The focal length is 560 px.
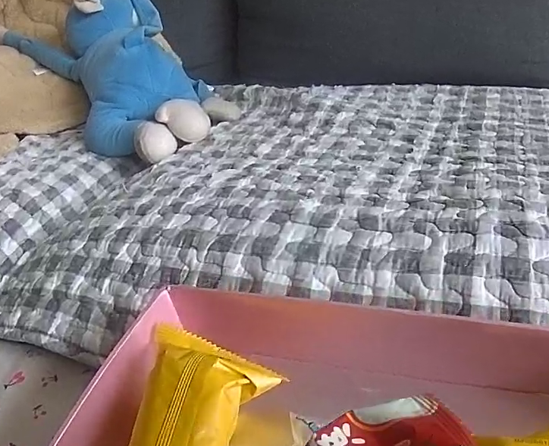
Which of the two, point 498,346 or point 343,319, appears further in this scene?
point 343,319

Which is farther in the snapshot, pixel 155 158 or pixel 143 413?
pixel 155 158

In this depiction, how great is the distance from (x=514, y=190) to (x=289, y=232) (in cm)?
15.6

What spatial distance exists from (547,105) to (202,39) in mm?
508

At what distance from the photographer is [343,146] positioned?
20.94 inches

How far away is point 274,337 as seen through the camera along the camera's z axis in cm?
29.6

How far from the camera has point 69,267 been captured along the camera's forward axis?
41.0 centimetres

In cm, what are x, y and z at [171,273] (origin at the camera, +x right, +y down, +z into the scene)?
(-6.8, 3.2, 36.7)

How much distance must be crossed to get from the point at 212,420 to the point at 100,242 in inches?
9.07

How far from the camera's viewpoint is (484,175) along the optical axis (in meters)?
0.40

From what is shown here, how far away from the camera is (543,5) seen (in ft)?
2.08

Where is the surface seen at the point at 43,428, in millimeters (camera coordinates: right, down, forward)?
(-152, 123, 323)

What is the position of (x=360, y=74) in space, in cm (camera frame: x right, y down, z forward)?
(10.8, -19.9, 73.0)

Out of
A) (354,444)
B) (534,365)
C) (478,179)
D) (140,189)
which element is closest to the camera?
(354,444)

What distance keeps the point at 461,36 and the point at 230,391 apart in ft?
1.94

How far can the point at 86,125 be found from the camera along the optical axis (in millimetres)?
664

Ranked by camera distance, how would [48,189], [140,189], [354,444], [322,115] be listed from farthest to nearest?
1. [322,115]
2. [48,189]
3. [140,189]
4. [354,444]

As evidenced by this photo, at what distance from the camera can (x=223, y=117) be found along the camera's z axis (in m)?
0.67

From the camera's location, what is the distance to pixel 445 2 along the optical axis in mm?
672

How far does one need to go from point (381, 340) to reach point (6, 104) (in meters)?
0.64

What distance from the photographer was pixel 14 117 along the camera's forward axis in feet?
2.29

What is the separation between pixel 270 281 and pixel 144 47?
453 millimetres

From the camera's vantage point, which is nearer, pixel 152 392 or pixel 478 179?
pixel 152 392
